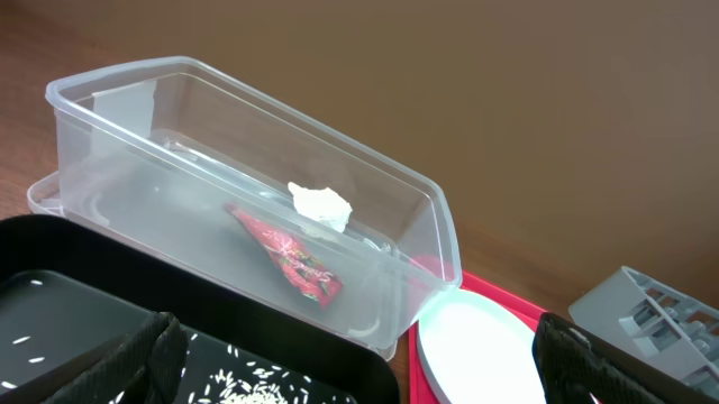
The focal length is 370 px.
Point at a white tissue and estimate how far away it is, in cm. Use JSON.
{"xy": [320, 205], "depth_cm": 37.7}
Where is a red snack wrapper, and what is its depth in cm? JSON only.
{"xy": [310, 278], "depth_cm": 28.2}
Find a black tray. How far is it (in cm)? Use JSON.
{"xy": [106, 282], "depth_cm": 24.4}
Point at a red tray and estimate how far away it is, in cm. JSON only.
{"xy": [528, 312], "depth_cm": 47.8}
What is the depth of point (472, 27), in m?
0.518
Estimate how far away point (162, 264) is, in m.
0.239
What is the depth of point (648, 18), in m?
0.501
